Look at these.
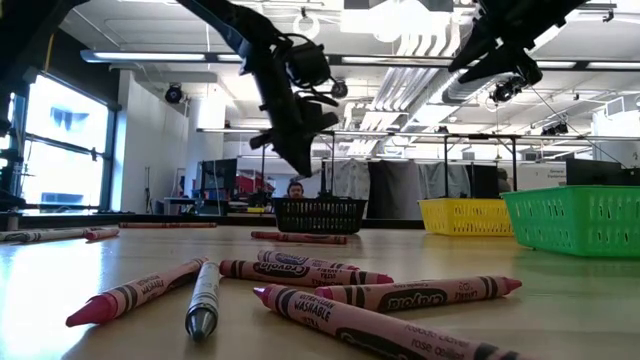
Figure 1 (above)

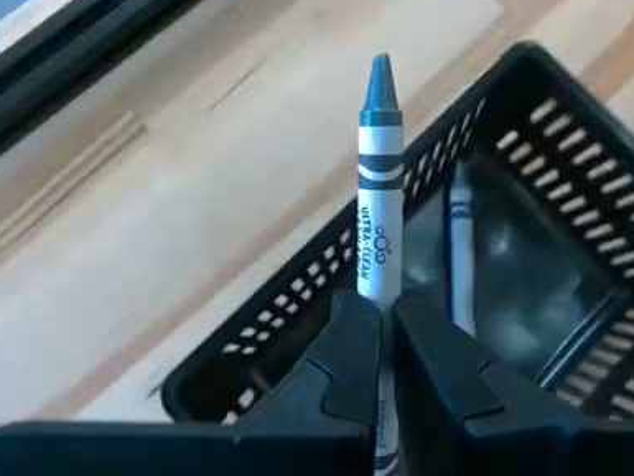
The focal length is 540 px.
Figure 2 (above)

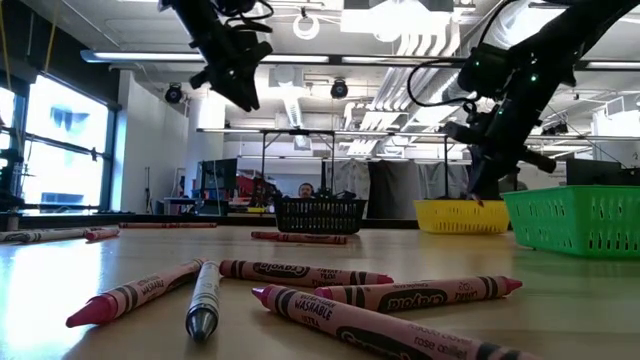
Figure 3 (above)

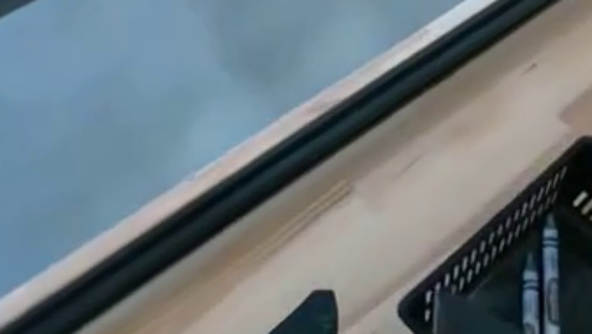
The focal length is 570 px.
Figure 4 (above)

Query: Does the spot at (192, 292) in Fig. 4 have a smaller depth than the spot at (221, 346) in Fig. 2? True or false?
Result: False.
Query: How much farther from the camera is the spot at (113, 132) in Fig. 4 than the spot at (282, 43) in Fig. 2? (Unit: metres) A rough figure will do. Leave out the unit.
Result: 1.22
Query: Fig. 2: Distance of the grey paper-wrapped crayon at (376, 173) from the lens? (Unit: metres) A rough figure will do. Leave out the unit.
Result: 0.09
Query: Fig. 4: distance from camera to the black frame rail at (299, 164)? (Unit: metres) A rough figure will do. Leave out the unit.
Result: 0.37
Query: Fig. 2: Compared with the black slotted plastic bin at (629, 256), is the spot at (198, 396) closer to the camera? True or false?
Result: True.
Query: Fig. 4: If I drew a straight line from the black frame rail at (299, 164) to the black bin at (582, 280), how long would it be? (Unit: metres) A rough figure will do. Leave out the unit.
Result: 0.19
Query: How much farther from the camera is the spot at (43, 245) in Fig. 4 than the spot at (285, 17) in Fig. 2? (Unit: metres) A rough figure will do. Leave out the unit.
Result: 1.09
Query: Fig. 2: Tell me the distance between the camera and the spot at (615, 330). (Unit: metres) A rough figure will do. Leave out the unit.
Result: 0.19
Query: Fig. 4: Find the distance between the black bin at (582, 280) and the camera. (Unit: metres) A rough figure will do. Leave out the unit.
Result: 0.32
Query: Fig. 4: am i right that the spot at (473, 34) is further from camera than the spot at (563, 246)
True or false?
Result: True.
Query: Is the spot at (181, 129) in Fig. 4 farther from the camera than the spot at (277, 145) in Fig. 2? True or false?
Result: True.
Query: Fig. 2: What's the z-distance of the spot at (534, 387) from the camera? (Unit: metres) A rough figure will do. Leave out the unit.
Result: 0.06
